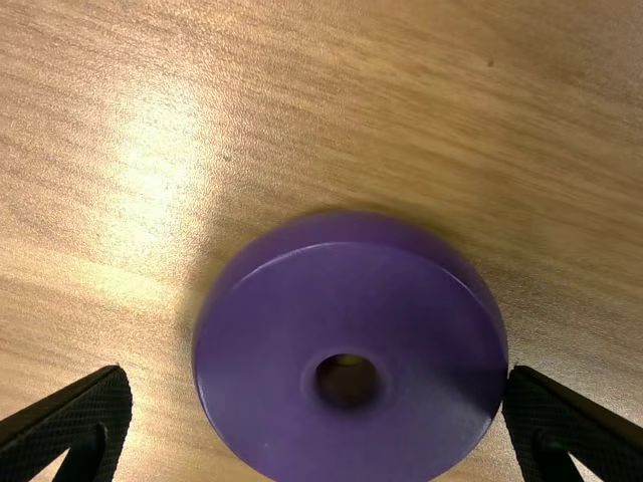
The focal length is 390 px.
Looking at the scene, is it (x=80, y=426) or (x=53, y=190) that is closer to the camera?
(x=80, y=426)

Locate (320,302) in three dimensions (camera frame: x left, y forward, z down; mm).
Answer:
(-1, 85, 13)

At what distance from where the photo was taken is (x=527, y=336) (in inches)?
4.24

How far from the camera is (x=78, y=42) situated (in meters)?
0.09

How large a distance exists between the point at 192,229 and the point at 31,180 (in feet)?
0.14

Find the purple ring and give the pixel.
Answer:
(423, 302)

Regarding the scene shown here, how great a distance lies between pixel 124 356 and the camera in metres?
0.12

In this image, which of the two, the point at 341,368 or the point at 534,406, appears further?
the point at 341,368

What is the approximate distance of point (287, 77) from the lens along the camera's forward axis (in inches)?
3.48

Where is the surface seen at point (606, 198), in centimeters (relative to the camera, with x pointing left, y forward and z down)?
(-7.1, 9.4, -1.1)

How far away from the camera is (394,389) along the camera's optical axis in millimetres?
92

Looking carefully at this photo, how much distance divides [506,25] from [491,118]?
0.02m

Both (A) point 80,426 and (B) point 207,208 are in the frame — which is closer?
(A) point 80,426

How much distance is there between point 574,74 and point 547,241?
39 millimetres

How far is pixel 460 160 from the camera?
0.304 ft

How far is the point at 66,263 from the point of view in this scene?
0.11m

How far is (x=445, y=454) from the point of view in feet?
0.32

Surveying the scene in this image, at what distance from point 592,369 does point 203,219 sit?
11.6 cm
